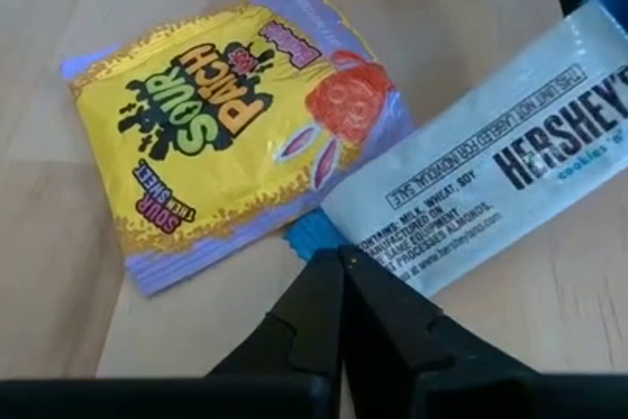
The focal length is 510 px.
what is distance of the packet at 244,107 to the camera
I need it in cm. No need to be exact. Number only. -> 12
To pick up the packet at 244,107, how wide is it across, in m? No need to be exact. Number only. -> 0.07
